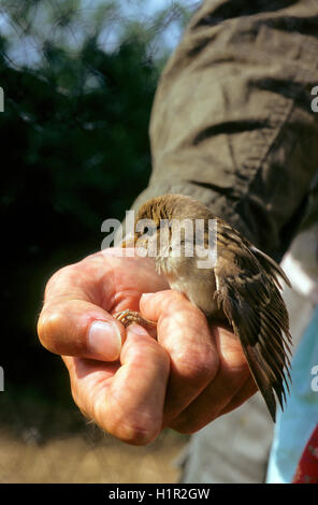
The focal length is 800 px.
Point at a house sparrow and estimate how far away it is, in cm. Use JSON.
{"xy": [220, 285], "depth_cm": 35.9}
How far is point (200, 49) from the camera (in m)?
0.451
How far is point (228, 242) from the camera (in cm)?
37.5
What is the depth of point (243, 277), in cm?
36.4
